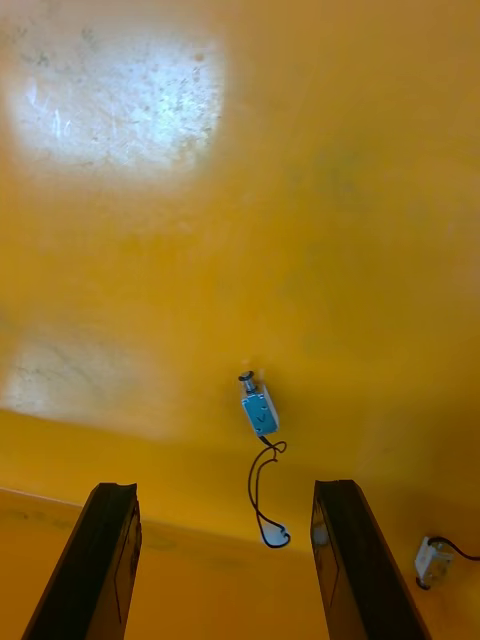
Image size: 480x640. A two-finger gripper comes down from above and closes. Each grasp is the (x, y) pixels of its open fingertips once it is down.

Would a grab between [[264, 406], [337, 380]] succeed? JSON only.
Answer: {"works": false, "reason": "finger_hits_object"}

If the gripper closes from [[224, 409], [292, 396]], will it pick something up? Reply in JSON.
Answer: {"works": true}

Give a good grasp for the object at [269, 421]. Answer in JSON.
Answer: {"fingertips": [[223, 413], [293, 388]]}

